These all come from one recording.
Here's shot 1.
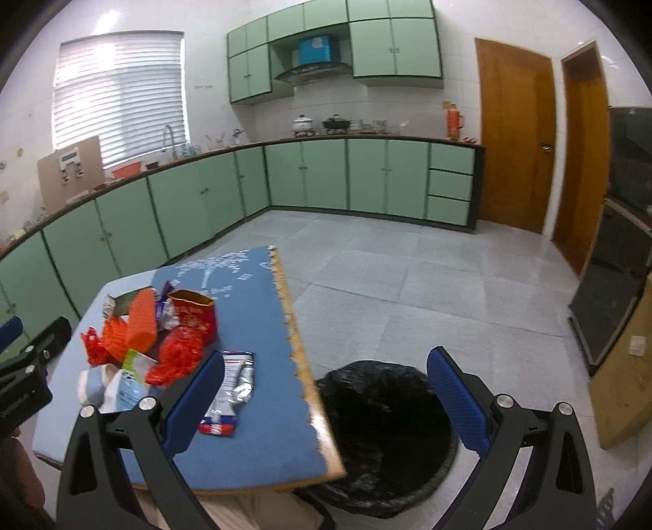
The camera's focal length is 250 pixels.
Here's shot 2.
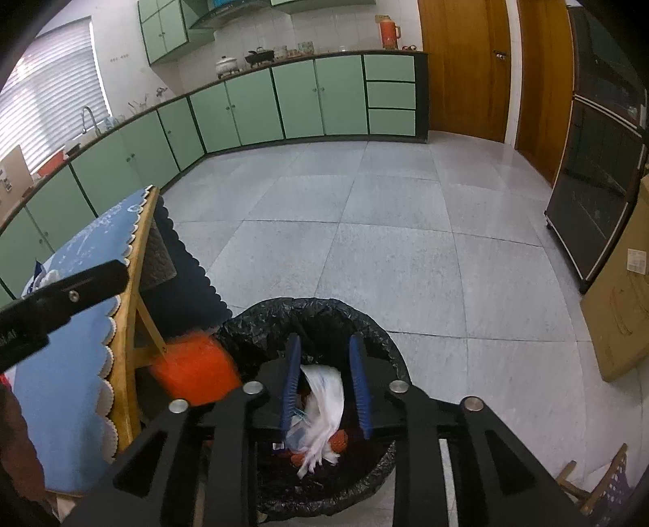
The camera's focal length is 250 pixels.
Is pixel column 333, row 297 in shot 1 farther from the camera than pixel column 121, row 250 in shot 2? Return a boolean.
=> true
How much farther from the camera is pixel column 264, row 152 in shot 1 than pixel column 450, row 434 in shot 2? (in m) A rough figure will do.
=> 2.3 m
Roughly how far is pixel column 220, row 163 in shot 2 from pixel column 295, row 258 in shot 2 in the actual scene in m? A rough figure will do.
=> around 1.6 m
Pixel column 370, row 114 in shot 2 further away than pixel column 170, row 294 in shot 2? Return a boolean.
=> true
